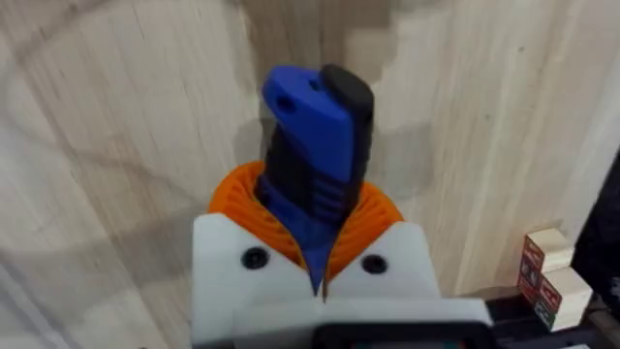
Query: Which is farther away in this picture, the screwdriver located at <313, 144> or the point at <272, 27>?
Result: The point at <272, 27>.
